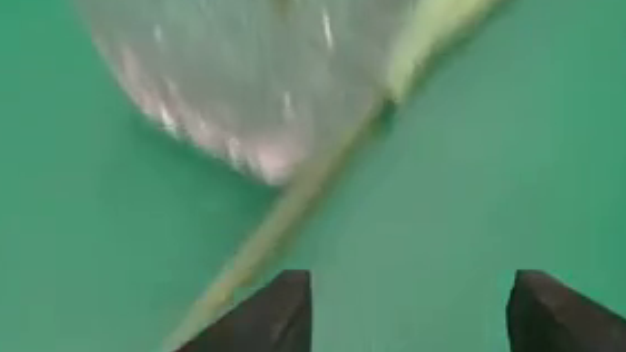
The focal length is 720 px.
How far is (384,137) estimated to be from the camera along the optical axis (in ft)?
0.63

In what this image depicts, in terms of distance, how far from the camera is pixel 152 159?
0.18m

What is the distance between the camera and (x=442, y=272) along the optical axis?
6.88 inches

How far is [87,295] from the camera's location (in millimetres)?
155

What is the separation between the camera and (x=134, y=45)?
0.407 ft

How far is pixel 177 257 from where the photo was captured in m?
0.16

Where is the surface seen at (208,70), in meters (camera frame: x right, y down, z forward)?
(-0.018, -0.018, 0.124)

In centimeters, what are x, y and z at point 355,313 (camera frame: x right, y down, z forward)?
(1.0, 3.1, 16.5)

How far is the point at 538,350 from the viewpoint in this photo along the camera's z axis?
0.09 metres

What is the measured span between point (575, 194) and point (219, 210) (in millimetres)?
97

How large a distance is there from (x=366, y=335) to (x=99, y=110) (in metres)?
0.09

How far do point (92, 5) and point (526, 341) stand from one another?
8.6 centimetres

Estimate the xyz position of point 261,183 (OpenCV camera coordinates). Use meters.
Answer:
(-0.012, 0.002, 0.178)

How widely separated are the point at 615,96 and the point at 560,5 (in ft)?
0.12

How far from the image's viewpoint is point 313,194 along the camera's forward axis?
179 millimetres

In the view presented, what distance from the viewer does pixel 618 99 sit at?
8.53 inches

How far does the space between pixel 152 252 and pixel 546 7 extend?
0.15 meters

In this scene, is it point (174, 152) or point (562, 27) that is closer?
point (174, 152)

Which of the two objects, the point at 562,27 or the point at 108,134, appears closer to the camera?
the point at 108,134

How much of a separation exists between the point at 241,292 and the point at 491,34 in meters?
0.12
